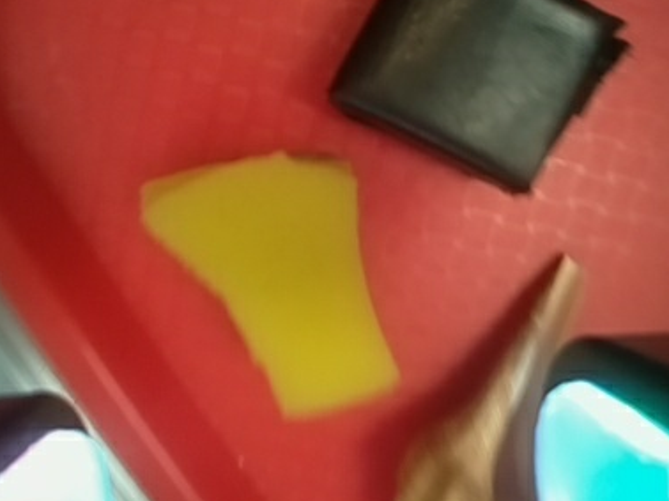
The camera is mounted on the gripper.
Query: What is the depth value of the spot at pixel (445, 188)?
Result: 0.142 metres
Query: What is the depth value of the spot at pixel (310, 202)?
Result: 0.113 metres
Query: What is the depth value of the spot at pixel (292, 307)?
Result: 0.117 metres
Query: What is the depth value of the spot at pixel (402, 344)?
Result: 0.150 metres
Query: What is the depth value of the spot at pixel (485, 379)?
Result: 0.152 metres
Query: What is the depth value of the spot at pixel (172, 227)?
Result: 0.114 metres
Query: Depth of the spot at pixel (538, 39) from the viewer?
Result: 0.112 metres
